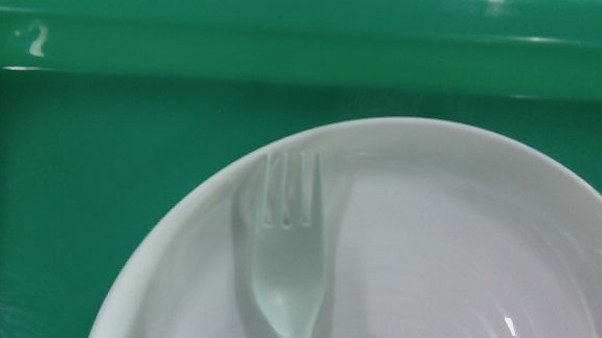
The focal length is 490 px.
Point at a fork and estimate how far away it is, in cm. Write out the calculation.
Position in the image: (286, 240)
Endpoints: (248, 275), (326, 275)
Size in pixels = 326 - 248 = 78 px
Real size ≈ 2.4 cm
Depth = focal length * real size / size in pixels = 490 * 2.4 / 78 = 15.1 cm
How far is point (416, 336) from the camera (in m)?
0.153
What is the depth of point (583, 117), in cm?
16.3
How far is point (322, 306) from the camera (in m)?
0.151
